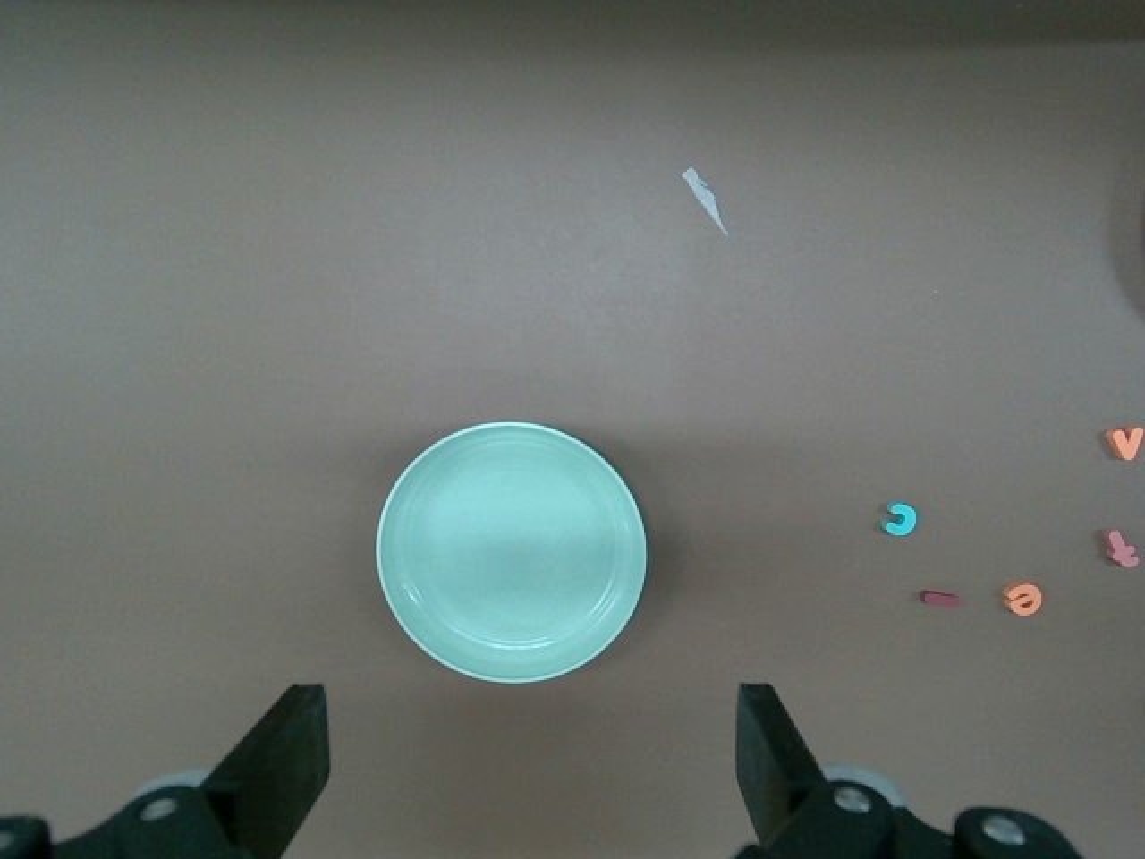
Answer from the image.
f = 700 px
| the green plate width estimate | 196 millimeters |
